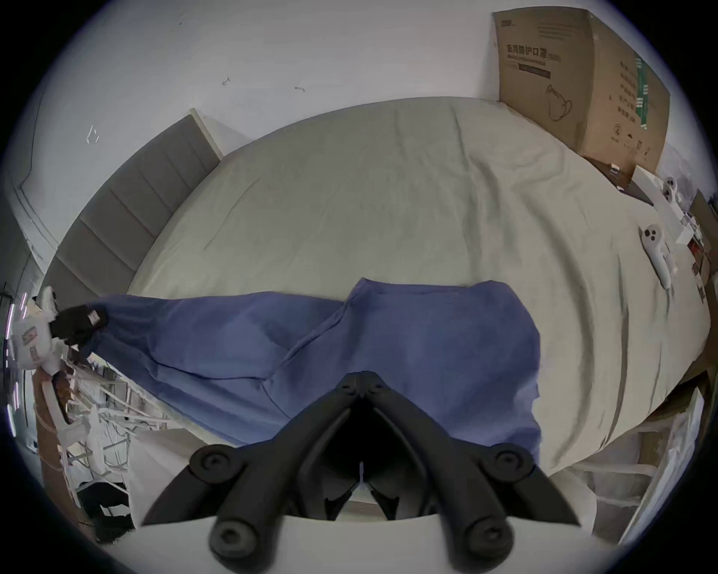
Input: Depth of point x=237, y=329 from the viewer? Use inches. Reply in plain English.
Output: Around 8.8 inches.
Input: What's the depth to point x=394, y=360? Use inches. Reply in plain English.
Output: I'd estimate 6.6 inches.
Input: I'm trying to figure out if point x=353, y=177 or point x=190, y=325 is closer to the camera. Which? Reply in plain English.
Output: Point x=190, y=325 is the nearer one.
Input: What's the camera's distance to point x=183, y=286? Use inches. Reply in plain English.
Output: Somewhere near 12.6 inches.
Input: Is point x=297, y=217 more than 20 inches from where the picture was taken? (yes/no)
Output: no
